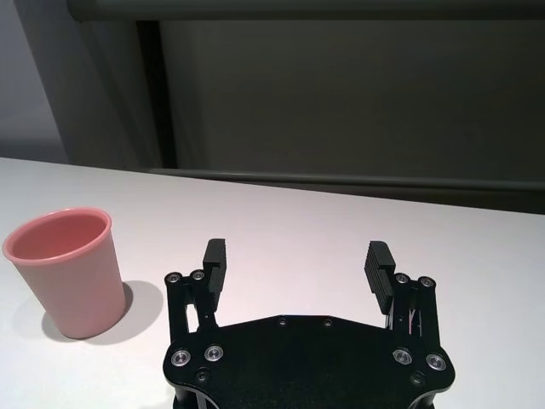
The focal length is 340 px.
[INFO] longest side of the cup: 0.10 meters
